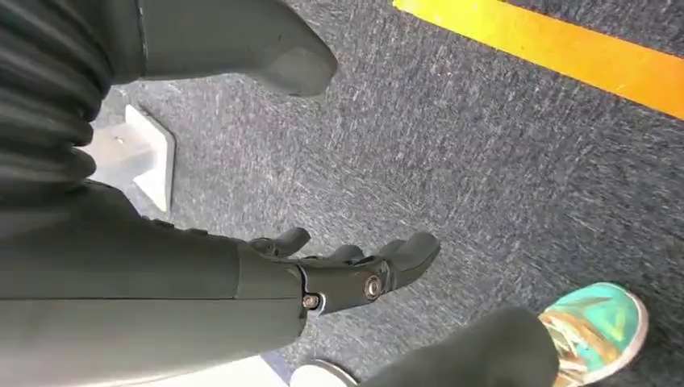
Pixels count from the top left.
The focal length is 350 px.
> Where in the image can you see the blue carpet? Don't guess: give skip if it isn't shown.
<499, 161>
